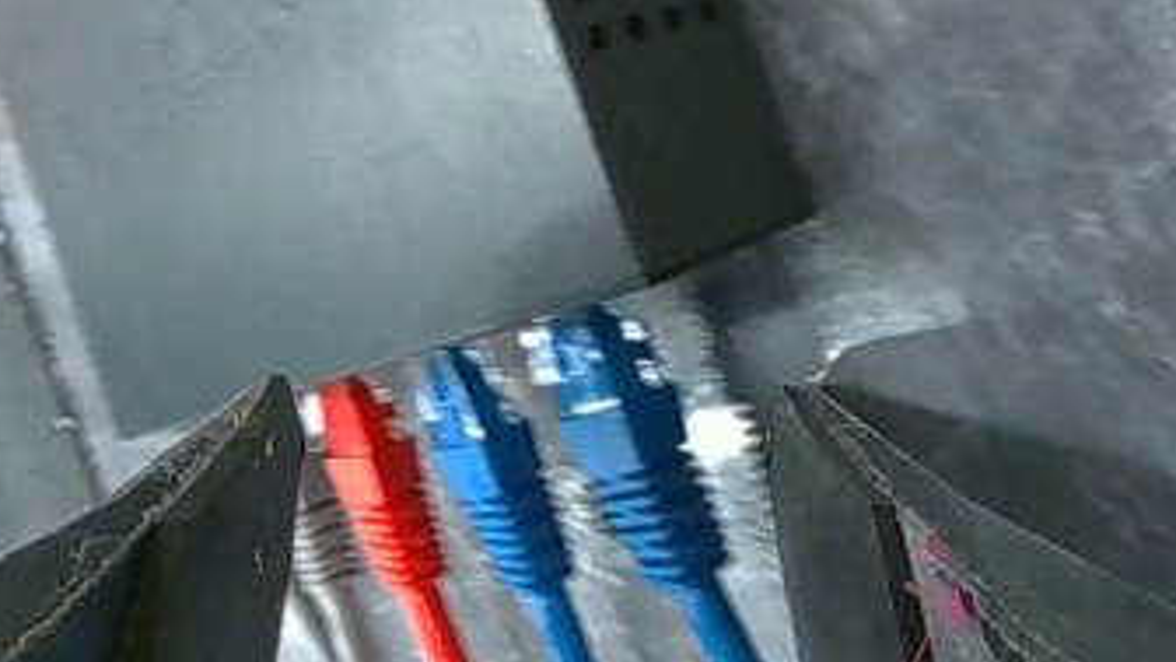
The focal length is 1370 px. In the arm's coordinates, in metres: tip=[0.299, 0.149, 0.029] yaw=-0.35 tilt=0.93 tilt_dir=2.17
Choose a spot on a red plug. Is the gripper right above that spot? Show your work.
Red plug: at (369, 474)
Going straight down, the gripper lands at: (578, 419)
Error right in the image: about -0.048 m
Error up in the image: about -0.030 m
Image right, in the arm's axes = (cos(yaw), sin(yaw)) = (cos(-0.35), sin(-0.35)) = (0.939, -0.343)
Image up, in the arm's axes = (-sin(yaw), cos(yaw)) = (0.343, 0.939)
Move = error right * image right + error up * image up = -0.048 * (0.939, -0.343) + (-0.030) * (0.343, 0.939) = (-0.055, -0.012) m
Goal = tip + move = (0.299, 0.149) + (-0.055, -0.012) = (0.244, 0.137) m
Length of the move = sqrt((-0.055)^2 + (-0.012)^2) = 0.056 m
Lined up (within 0.02 m)? 0.056 >= 0.02, so no
